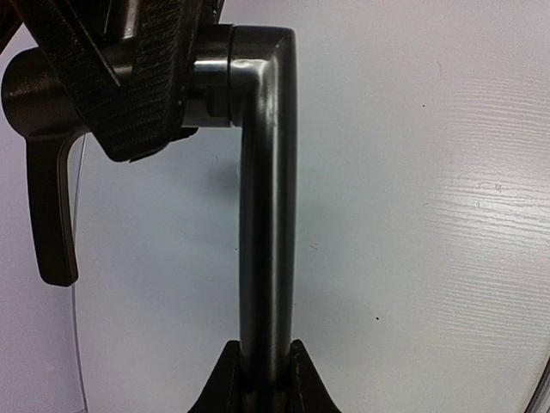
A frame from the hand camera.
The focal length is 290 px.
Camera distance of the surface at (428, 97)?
8.6 inches
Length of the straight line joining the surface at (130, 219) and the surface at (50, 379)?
19.0 inches
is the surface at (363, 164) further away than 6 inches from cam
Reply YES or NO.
YES
